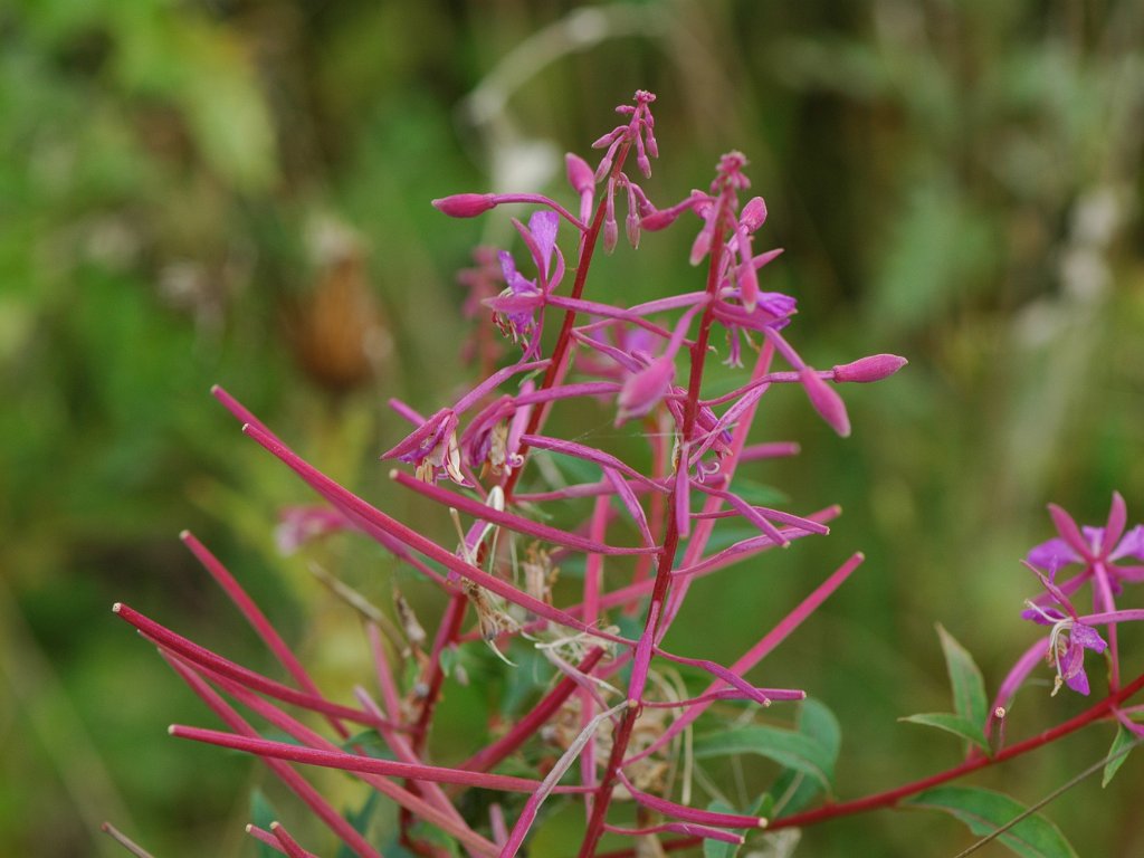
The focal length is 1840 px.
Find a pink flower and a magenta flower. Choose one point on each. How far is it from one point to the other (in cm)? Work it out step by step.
Pink flower: pixel (1065, 638), depth ≈ 31.5 cm
Magenta flower: pixel (524, 289), depth ≈ 29.5 cm
Gap in the image plane ≈ 10.9 cm
Depth gap = 31.5 - 29.5 = 2.0 cm
Total distance = √(gap in the image plane² + depth gap²) = √(10.9² + 2.0²) = 11.1 cm
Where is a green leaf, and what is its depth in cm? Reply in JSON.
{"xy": [772, 750], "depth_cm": 35.0}
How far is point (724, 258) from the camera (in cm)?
28.1
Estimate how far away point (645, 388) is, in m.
0.263
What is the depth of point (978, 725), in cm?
33.1
